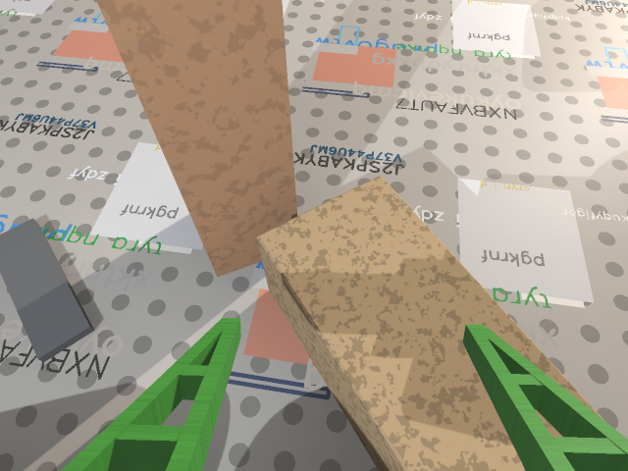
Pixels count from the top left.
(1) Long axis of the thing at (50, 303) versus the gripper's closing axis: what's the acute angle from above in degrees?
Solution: 50
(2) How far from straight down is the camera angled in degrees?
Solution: 33
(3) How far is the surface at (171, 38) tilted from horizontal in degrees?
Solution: 90
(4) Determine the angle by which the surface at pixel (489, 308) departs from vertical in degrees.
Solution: 90
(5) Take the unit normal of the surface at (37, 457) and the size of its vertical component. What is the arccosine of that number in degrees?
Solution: 0
